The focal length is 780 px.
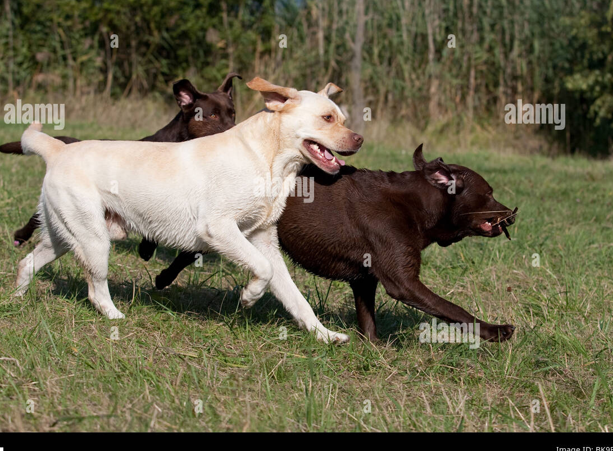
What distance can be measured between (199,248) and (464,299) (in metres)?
2.00

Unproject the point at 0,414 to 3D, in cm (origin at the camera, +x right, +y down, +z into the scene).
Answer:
(-123, 76, 310)

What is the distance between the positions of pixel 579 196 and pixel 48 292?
21.9 feet

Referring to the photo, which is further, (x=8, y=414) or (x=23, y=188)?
(x=23, y=188)

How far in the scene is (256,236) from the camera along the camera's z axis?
4.46 meters

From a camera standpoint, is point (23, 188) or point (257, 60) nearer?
point (23, 188)

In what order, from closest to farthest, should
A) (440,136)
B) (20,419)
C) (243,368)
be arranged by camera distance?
(20,419) < (243,368) < (440,136)

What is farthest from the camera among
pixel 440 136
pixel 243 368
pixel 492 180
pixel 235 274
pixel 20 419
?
pixel 440 136

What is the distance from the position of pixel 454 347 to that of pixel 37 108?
391 inches

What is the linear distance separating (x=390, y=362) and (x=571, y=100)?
506 inches

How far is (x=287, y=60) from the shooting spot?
15.0 metres

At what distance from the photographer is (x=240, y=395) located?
3.56m

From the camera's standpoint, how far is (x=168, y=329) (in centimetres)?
432

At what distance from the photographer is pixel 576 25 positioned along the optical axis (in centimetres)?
1442

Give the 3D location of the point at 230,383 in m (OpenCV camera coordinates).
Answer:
(-0.36, 0.75, 3.67)

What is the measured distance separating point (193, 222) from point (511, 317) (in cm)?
211

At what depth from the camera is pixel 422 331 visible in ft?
14.9

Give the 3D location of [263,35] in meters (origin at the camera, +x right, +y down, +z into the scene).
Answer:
(-0.94, -4.13, 16.75)

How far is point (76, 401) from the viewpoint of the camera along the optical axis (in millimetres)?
3299

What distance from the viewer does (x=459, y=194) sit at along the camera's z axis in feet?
14.3

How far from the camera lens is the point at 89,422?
10.2ft

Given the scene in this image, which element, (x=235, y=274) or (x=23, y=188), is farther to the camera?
(x=23, y=188)

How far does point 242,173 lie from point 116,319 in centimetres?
111
